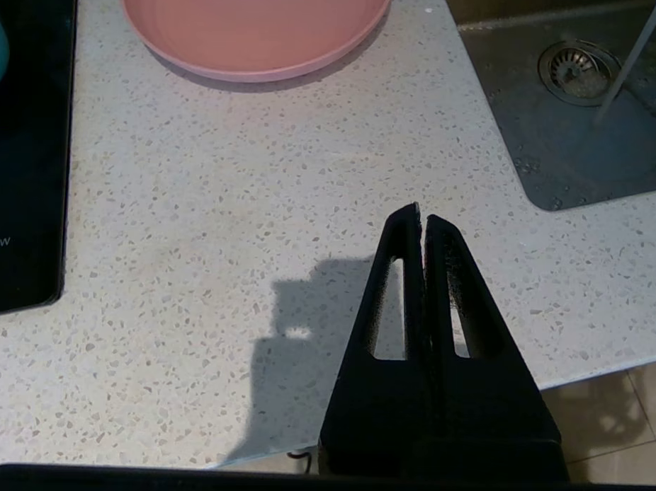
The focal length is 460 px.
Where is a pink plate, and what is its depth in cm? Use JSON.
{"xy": [247, 32], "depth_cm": 34.6}
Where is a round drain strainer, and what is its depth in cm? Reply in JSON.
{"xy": [578, 67], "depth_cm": 64.4}
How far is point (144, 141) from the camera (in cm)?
30.5
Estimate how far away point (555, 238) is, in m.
0.284
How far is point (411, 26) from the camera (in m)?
0.356
